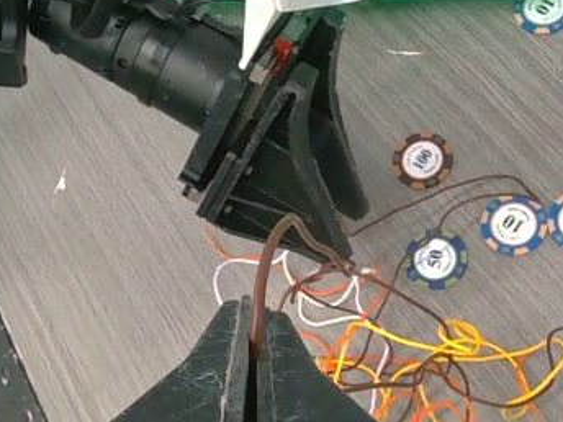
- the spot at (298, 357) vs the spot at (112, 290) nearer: The spot at (298, 357).
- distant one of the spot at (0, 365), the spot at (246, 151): The spot at (0, 365).
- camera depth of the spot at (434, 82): 50 cm.
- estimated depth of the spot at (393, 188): 48 cm.
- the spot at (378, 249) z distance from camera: 48 cm.
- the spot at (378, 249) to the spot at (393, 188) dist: 4 cm.
